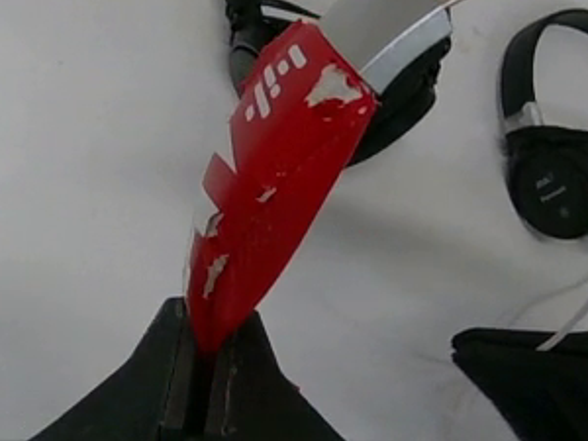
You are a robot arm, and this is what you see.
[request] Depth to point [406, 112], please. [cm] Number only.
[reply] 42.3
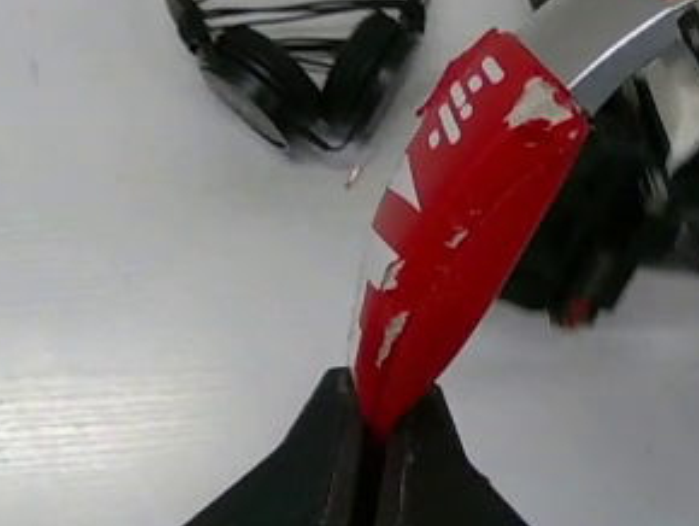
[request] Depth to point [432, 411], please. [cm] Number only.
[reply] 12.3
